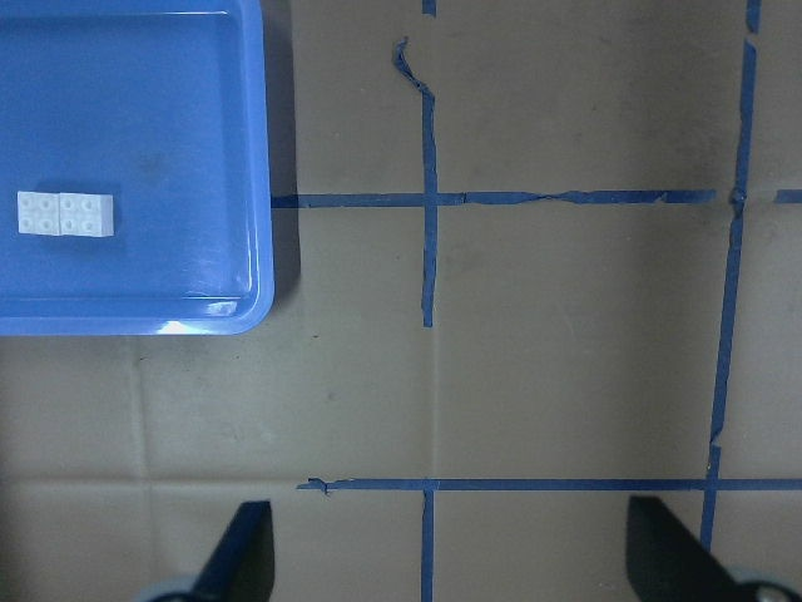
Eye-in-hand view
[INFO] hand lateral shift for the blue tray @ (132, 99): left: 222 millimeters
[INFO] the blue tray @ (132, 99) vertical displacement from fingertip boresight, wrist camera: up: 186 millimeters
